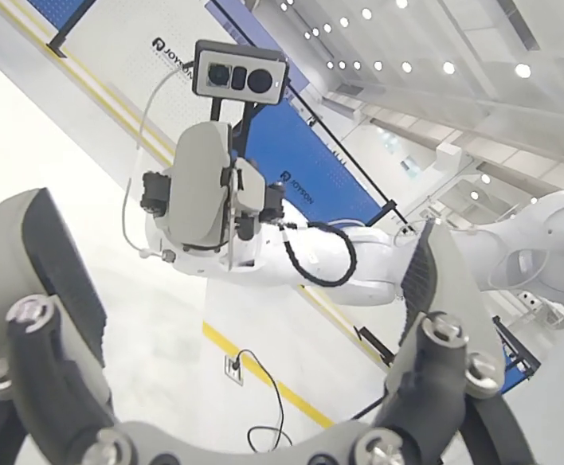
the surface at (451, 1)–the surface at (265, 295) distance - 14.5ft
farther from viewpoint the surface at (115, 45) vs the surface at (451, 1) - The surface at (451, 1)
the surface at (204, 60) depth estimate - 0.8ft
the surface at (220, 340) z distance from camera - 6.4ft
the surface at (291, 348) range from camera - 8.5ft
the surface at (265, 295) depth beyond the surface at (229, 412) - 4.1ft
